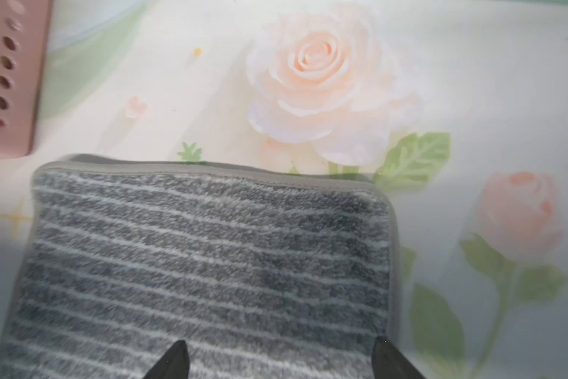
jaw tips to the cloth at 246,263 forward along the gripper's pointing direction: 2.4 in.
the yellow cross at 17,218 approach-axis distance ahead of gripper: 3.8 in.
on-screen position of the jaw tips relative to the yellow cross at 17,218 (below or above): Below.
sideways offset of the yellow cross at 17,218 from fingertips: Left: 7.5 in.
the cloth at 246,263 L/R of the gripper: Left.
